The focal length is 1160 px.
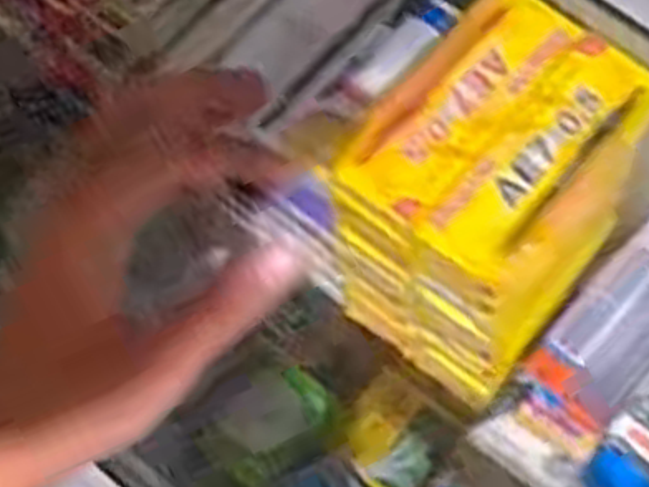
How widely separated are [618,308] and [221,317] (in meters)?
0.339

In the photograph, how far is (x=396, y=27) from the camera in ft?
2.280

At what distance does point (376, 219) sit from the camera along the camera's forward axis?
60.7 centimetres

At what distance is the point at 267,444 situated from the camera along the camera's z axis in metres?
0.899

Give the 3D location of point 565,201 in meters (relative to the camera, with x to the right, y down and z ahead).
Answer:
(0.124, -0.022, 0.590)

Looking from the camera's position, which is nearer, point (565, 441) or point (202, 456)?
point (565, 441)

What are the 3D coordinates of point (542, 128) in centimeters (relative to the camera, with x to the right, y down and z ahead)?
(11.2, -6.0, 59.4)

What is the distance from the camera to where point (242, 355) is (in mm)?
909

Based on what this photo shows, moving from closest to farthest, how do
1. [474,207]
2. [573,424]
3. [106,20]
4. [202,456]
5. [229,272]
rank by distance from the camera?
[229,272] → [474,207] → [573,424] → [106,20] → [202,456]

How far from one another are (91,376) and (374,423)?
0.542 m

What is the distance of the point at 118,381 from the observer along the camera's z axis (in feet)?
1.291

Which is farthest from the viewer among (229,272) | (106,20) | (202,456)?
(202,456)

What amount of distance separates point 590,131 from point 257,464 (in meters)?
0.419

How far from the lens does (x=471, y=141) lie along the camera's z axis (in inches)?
23.66

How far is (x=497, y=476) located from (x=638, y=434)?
0.277m

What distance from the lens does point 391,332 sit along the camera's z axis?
71.4 cm

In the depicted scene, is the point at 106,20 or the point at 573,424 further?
the point at 106,20

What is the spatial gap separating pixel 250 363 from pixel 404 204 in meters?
0.347

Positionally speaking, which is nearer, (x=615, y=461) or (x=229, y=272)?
(x=229, y=272)

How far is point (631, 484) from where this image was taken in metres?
0.637

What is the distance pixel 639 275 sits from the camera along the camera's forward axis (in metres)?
0.665

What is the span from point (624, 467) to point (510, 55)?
9.36 inches

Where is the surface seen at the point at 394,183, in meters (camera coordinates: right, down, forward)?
(0.036, -0.031, 0.600)
